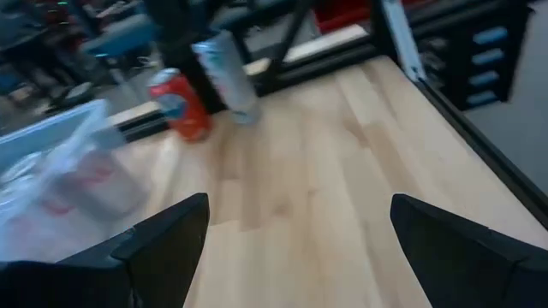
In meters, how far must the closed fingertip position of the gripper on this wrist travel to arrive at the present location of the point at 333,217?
0.200

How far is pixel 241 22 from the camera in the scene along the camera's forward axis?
880 mm

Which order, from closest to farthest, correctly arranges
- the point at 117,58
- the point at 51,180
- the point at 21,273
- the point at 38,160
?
the point at 21,273
the point at 51,180
the point at 38,160
the point at 117,58

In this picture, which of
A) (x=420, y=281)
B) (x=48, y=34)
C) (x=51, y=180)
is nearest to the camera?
(x=420, y=281)

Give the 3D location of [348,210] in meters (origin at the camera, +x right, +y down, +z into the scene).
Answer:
(0.077, 0.058, 0.297)

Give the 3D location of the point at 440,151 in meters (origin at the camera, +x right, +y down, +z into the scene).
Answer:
(0.185, -0.005, 0.311)

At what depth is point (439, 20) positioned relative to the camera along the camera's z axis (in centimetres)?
48.7

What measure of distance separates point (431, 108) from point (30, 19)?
16.402 feet

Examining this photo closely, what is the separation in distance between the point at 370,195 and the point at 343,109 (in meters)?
0.169

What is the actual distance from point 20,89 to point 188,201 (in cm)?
553.2

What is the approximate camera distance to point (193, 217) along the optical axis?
0.089m

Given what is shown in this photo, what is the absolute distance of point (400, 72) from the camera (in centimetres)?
44.8

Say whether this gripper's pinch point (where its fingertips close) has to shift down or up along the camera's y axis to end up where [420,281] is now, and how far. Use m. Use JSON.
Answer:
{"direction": "down", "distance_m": 0.022}

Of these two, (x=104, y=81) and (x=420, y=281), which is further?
(x=104, y=81)

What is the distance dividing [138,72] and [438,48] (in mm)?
4429

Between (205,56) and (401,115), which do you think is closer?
(401,115)

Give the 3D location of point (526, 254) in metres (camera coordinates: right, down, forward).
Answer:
(0.056, 0.022, 0.061)

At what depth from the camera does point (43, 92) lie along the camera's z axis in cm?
403.1

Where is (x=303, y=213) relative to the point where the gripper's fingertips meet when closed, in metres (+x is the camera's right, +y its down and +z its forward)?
(0.021, 0.045, 0.204)

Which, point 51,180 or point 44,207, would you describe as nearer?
point 51,180

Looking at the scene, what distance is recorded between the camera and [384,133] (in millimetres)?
361

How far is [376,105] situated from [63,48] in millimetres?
5024

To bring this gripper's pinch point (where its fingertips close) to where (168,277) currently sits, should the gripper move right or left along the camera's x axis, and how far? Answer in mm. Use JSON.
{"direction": "left", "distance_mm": 39}

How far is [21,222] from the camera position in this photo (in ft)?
0.886

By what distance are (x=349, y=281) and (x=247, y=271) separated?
10.4cm

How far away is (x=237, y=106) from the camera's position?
466 mm

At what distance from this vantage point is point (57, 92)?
4149mm
